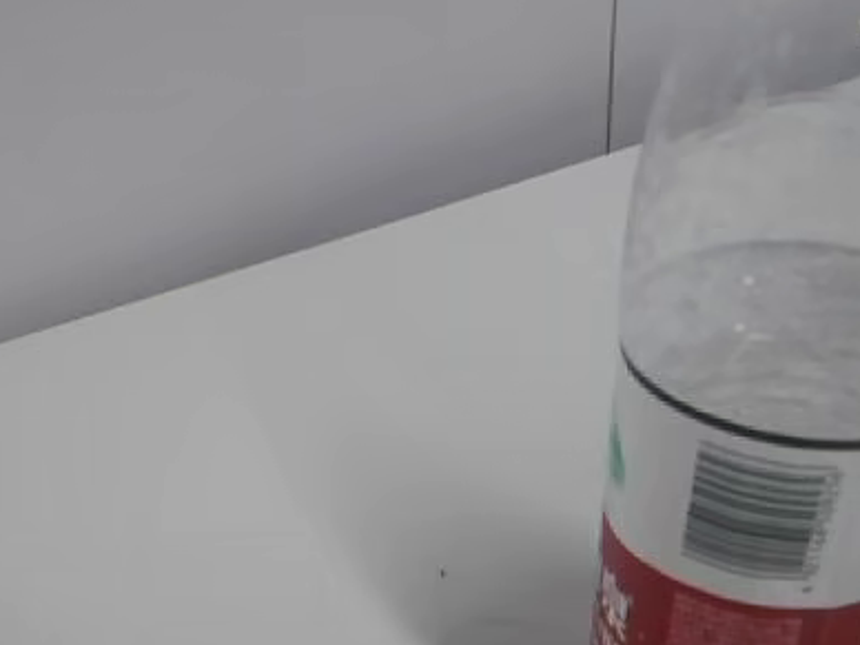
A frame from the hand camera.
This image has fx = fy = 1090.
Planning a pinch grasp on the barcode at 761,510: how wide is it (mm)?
About 21 mm

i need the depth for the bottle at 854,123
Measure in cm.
About 16.1 cm

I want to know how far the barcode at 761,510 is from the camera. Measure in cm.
About 17.5 cm

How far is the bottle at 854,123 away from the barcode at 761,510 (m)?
About 0.060 m

